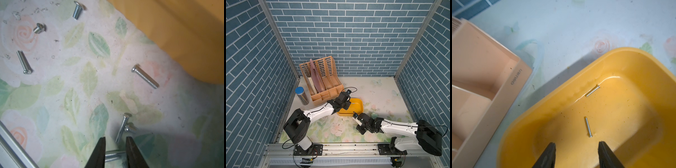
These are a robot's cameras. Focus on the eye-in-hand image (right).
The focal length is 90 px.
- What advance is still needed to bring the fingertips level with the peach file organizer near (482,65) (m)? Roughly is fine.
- 0.11 m
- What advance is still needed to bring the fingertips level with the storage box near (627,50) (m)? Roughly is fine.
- 0.08 m
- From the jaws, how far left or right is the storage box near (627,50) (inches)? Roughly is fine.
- right by 3 in
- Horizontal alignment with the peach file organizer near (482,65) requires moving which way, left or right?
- left
